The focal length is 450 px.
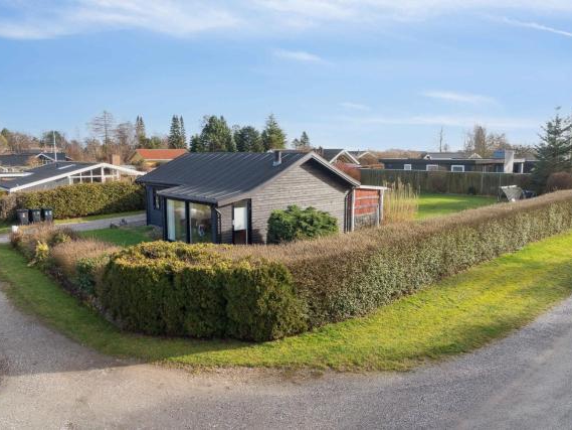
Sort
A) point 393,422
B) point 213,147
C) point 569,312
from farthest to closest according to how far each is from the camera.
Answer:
1. point 213,147
2. point 569,312
3. point 393,422

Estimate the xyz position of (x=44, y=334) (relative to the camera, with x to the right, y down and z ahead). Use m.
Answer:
(-4.80, 2.38, 8.87)

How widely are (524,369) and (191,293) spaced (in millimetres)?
5718

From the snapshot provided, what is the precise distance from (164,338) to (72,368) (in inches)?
62.2

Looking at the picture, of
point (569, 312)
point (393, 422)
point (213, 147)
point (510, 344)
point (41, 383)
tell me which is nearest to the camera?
point (393, 422)

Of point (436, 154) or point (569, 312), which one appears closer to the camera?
point (569, 312)

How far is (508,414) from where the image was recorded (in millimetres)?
6061

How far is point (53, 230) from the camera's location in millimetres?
16426

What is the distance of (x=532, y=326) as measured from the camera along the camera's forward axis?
9101 millimetres

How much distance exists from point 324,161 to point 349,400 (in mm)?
12382

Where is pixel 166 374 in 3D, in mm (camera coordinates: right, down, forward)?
(-1909, 2533, 7141)

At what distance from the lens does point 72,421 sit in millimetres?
5965

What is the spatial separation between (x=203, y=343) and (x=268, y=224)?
8.41 m

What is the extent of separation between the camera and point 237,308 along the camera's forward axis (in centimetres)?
791

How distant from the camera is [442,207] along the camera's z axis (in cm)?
2927

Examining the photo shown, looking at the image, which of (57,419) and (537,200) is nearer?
(57,419)

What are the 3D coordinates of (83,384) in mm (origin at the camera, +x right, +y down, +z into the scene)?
(-3118, 2606, 6892)

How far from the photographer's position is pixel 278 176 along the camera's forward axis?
54.3ft

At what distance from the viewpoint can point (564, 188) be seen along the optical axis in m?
31.3

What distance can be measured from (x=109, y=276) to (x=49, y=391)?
2568mm

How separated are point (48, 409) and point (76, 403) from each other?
36cm

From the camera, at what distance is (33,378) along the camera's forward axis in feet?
23.5

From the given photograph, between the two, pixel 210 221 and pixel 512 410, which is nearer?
pixel 512 410
